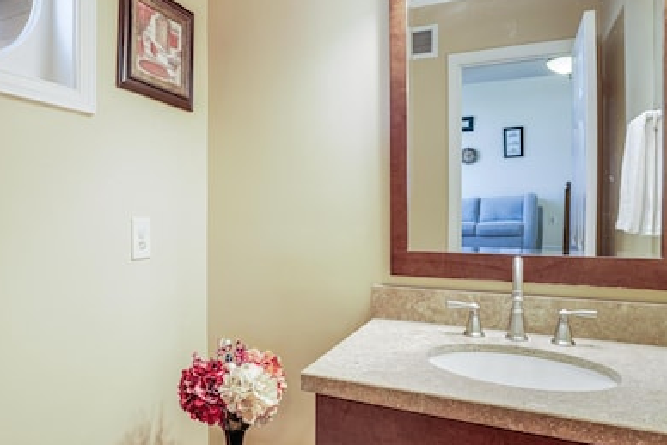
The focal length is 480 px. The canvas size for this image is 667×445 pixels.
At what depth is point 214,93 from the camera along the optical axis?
1.77 metres

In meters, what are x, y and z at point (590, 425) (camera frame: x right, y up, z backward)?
(0.42, -0.34, -0.88)

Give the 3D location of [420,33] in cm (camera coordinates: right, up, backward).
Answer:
(26, 59, -155)

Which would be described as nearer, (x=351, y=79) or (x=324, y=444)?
(x=324, y=444)

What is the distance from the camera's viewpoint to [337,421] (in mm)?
1040

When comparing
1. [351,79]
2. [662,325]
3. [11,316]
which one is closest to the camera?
[11,316]

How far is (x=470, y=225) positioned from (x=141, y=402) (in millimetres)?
1153

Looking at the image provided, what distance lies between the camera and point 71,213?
1.17 meters

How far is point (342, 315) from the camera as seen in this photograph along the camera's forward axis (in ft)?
5.34

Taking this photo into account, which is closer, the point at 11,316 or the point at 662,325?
the point at 11,316

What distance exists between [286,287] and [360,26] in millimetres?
910

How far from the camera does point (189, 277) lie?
5.55 feet

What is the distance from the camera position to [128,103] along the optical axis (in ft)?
4.50

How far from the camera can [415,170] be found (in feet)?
5.12

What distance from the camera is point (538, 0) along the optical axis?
4.81 feet

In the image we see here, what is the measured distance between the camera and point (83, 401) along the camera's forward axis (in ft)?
3.99

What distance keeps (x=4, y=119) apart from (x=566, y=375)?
147 cm

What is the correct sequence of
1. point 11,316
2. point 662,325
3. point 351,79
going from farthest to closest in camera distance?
point 351,79 > point 662,325 > point 11,316

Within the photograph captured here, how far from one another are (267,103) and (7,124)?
88cm

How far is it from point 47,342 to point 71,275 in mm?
177

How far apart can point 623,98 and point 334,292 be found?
3.20ft

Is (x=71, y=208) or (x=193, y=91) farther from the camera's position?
(x=193, y=91)

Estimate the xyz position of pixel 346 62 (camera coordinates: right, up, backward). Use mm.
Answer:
(31, 529, -1610)
